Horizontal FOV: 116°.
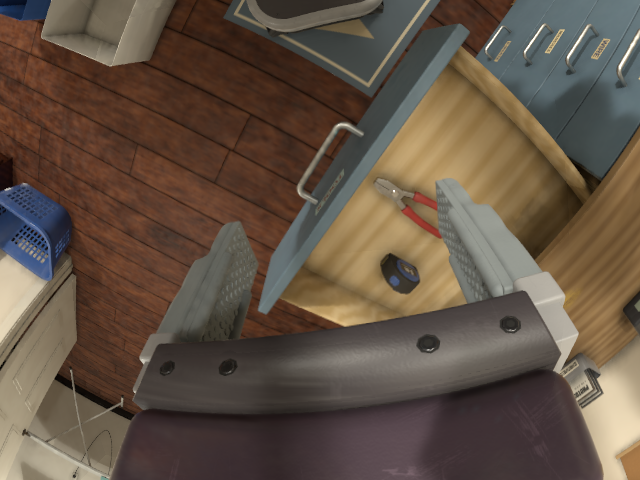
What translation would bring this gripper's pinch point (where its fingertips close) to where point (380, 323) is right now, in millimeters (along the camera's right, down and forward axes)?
(3, 25, -87)

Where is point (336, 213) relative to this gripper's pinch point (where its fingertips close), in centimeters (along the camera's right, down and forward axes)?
(1.1, -2.6, 24.1)

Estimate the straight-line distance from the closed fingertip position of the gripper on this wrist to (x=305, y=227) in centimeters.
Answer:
30.5

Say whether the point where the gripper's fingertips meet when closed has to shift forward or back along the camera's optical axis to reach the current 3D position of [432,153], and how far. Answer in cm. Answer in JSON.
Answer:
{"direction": "forward", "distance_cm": 32.7}

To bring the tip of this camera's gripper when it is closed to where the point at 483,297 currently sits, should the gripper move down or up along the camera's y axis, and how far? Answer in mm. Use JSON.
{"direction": "down", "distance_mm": 26}

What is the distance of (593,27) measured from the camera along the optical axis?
1.225 feet

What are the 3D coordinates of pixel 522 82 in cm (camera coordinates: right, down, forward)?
(49.9, -38.8, 60.3)

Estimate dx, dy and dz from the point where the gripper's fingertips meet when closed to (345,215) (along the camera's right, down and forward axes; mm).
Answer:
(34, -35, 396)

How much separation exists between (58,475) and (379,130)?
3.856 m

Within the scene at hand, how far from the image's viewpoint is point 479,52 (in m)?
0.871

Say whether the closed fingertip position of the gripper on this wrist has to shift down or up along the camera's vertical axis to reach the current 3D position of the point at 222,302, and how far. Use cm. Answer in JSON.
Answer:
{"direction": "down", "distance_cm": 3.2}

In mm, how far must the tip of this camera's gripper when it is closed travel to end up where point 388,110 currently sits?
256

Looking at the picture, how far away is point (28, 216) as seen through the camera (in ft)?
3.654

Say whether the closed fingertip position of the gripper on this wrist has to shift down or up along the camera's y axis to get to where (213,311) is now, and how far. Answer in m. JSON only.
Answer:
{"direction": "down", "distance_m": 0.034}

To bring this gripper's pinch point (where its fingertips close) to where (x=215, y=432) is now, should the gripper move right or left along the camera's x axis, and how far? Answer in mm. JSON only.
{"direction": "left", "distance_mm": 30}

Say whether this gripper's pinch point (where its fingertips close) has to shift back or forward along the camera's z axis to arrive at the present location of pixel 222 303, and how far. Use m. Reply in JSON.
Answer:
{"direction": "back", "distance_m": 0.034}

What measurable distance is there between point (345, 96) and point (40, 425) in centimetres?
396.5

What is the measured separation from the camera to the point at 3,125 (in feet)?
3.450

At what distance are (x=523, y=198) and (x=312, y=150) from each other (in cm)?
83.2

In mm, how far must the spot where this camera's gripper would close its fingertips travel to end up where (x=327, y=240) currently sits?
425
